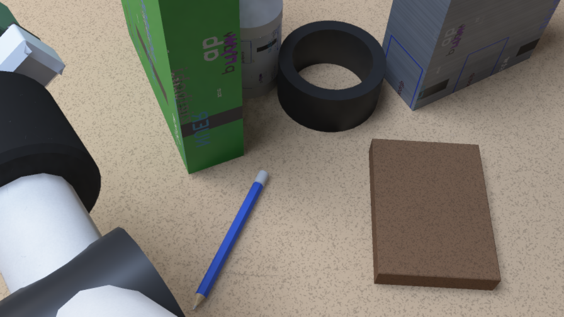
the pencil at pixel [230, 238] observed depth (inches): 19.6
the pencil at pixel [230, 238] / point [28, 150] distance (inches): 10.2
the box at pixel [430, 216] distance to camera (inches): 19.8
foreground pick, point [132, 24] vs point [227, 253]: point [227, 253]
range to point [28, 150] (inches): 10.2
depth margin point [232, 222] over point [114, 297] (inches): 11.9
point-to-point distance the box at pixel [430, 216]–point [196, 187] (inches): 8.0
point [315, 99] z distance from camera (inches): 21.2
